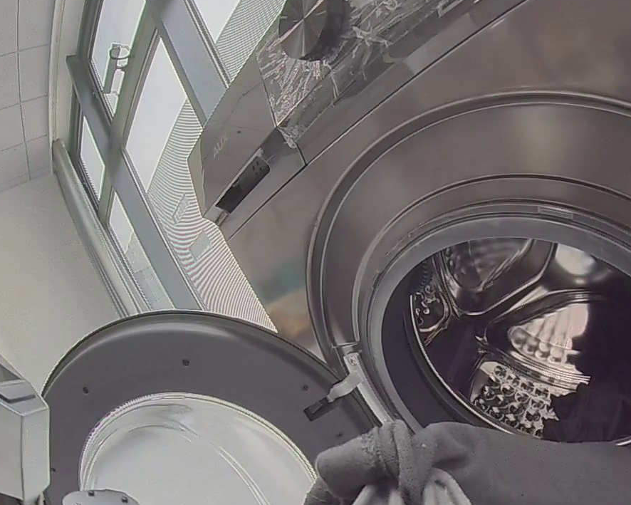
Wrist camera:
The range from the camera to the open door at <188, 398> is 37.9 cm.
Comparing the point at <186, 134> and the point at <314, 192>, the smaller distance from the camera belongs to the point at <314, 192>.
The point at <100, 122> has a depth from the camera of 249.3 cm.
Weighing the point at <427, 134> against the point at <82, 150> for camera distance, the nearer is the point at <427, 134>.
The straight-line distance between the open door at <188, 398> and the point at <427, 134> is 34.6 cm.
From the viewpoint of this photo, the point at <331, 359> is 42.2 cm away.
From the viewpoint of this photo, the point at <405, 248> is 28.2 cm away.
